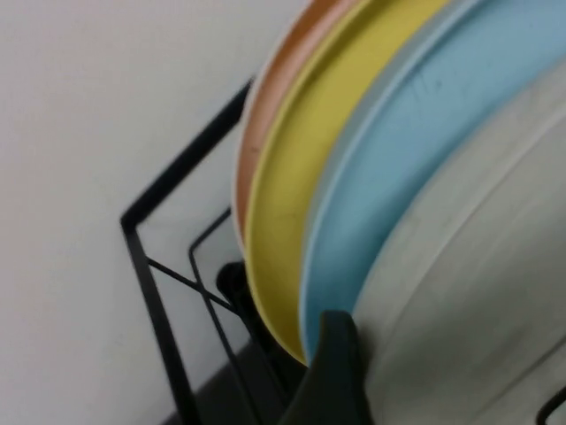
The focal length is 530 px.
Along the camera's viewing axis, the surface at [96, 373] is 40.0cm out.
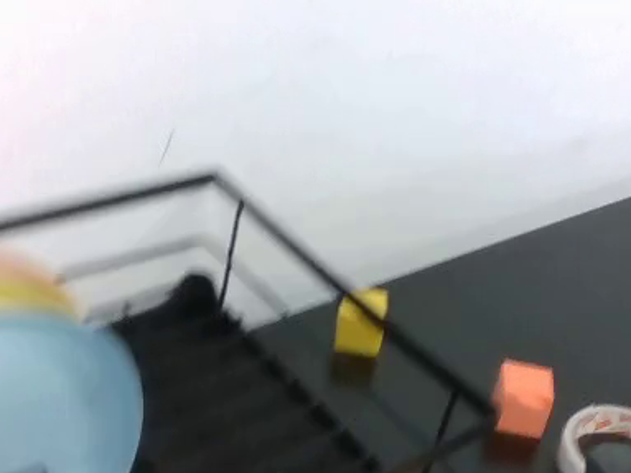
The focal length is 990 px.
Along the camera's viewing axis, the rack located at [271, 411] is 70.1cm out.
